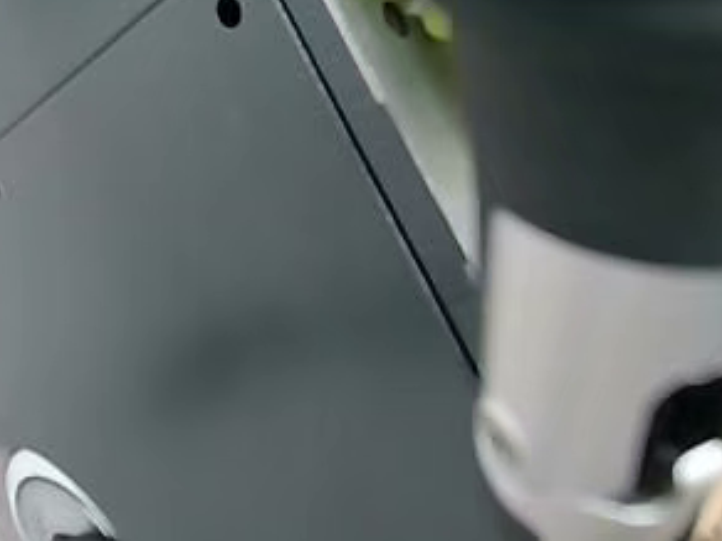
how far away is the point at 65,433 from the camera in this shot
Answer: About 403 mm
Depth reading at the point at 535,522?
Answer: About 101 mm
Let me know the depth of the point at 705,532.
Answer: About 266 mm
What is the distance between the camera and the point at 213,520?
Answer: About 352 mm
So how far away from us is the point at 357,475 in this picture?
Answer: About 293 mm
How far is the point at 92,403 from where the picture was taken?
Answer: About 377 mm
In this picture, how far from the camera is the point at 119,329?
Answer: About 344 mm
Compute the norm of the vector from the point at 535,522 to the point at 92,403.
Answer: About 319 mm
